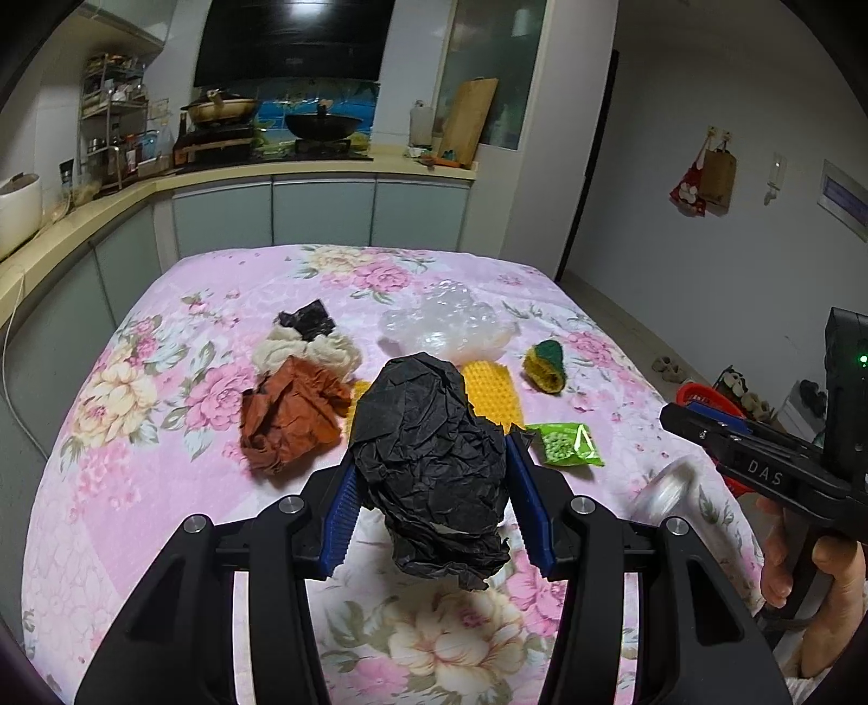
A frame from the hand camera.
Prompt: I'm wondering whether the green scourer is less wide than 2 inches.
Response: yes

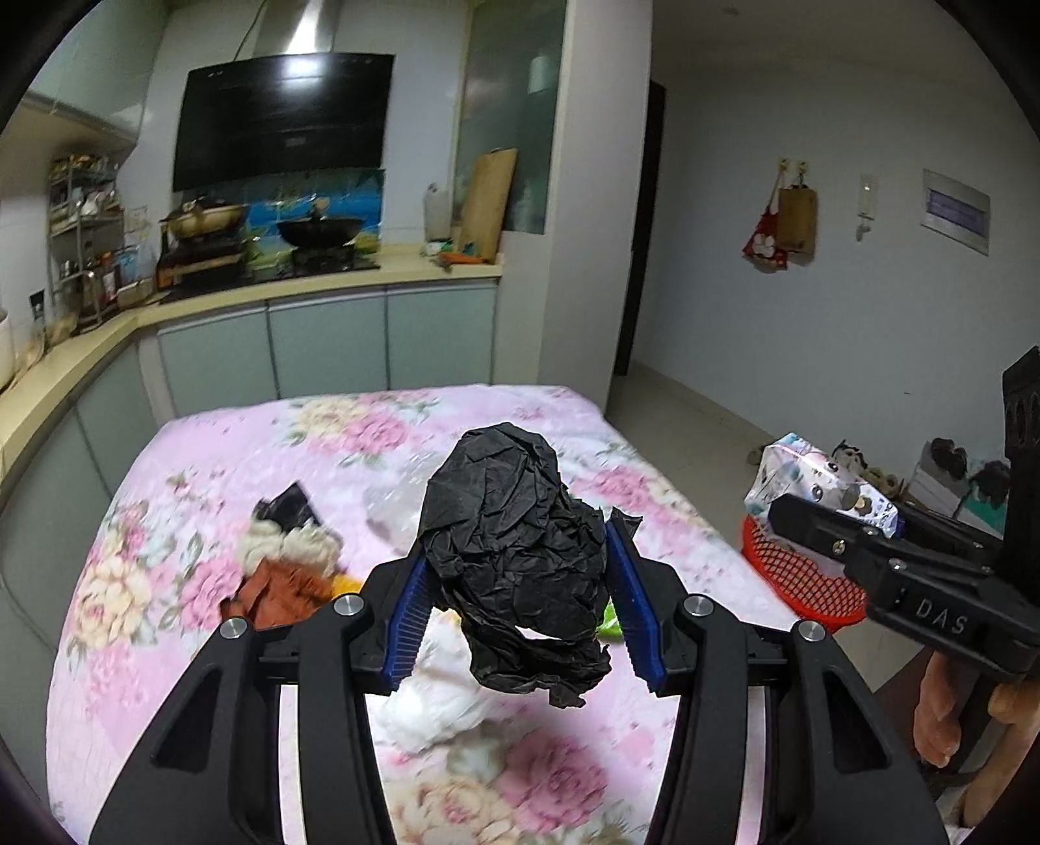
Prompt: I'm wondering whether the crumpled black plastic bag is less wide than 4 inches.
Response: yes

